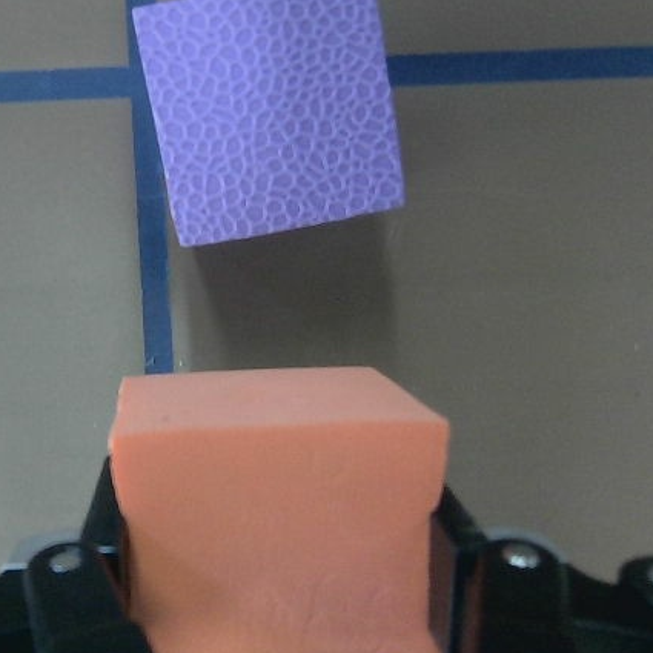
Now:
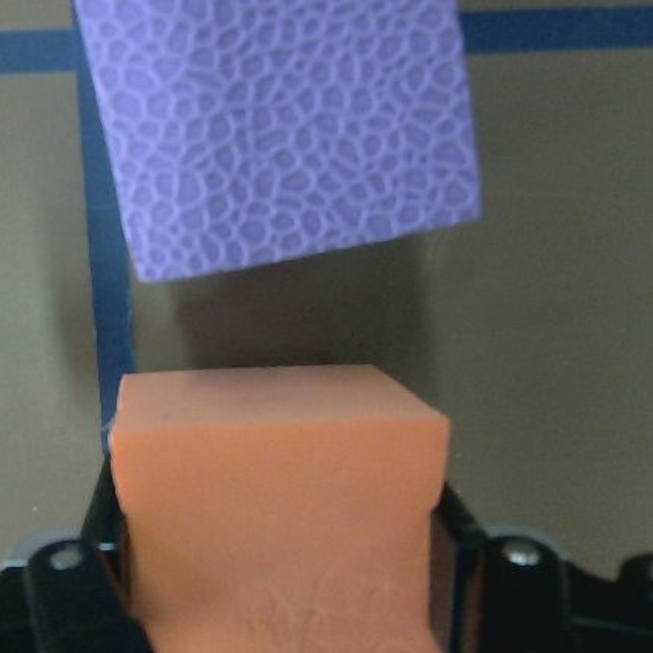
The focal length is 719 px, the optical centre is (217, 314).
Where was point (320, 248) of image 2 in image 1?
[298, 224]
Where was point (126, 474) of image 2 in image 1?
moved
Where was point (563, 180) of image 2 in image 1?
[494, 179]
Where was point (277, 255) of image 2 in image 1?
[270, 229]
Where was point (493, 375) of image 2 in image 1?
[442, 327]
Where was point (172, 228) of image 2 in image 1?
[202, 210]
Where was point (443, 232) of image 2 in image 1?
[403, 218]
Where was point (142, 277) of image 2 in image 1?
[182, 243]
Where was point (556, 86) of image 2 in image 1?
[489, 109]
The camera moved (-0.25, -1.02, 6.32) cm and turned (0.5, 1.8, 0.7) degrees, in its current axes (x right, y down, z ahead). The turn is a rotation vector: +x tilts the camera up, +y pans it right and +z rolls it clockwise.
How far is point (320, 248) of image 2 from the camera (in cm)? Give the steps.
Match in image 1: (298, 224)
Lens distortion: small
Corrected for the turn = (298, 224) rotated by (-0.5, -1.8, -0.7) degrees = (274, 230)
Disparity in x = 274 - 320 = -46 px
Pixels from centre = 274 - 217 = 57 px
Depth = (focal length * move right - pixels from centre * move ahead) / disparity = (719 * (-0.25) - 57 * 6.32) / (-46) = (-179.75 - 360.24) / (-46) = -539.99 / (-46) = 11.7 cm
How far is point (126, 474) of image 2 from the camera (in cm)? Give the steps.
Match in image 1: it moved, so can't triangulate
Depth by eye ≈ 12.7 cm
